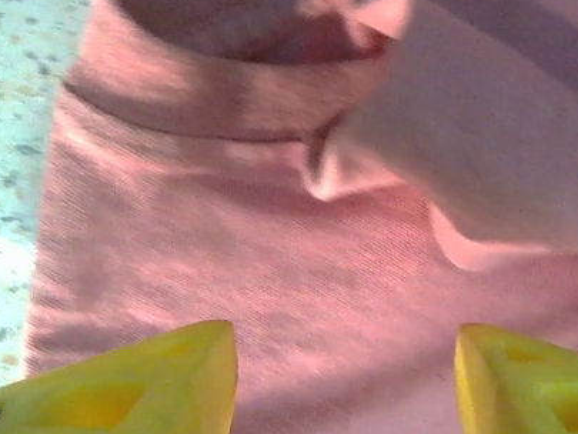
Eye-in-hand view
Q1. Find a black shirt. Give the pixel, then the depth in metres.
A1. Not in frame

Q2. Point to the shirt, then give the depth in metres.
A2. column 209, row 264, 0.131m

